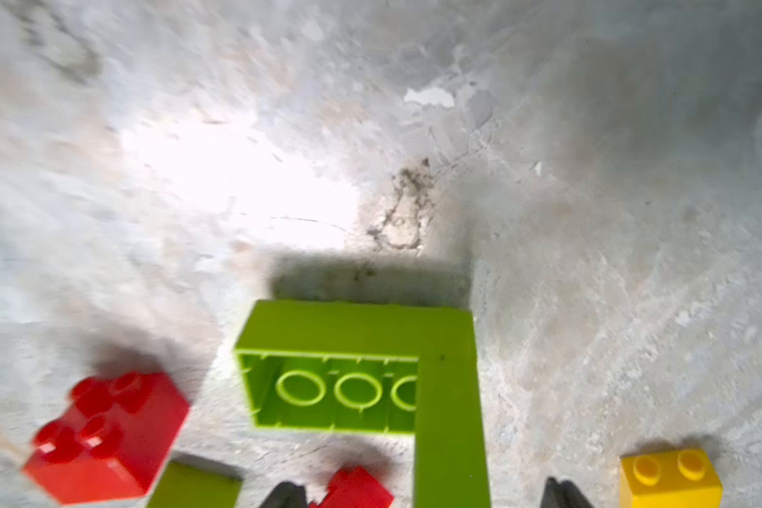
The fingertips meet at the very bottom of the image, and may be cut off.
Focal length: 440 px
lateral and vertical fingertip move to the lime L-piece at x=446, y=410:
6 millimetres to the right, 12 millimetres up
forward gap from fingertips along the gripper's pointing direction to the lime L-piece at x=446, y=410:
13 millimetres
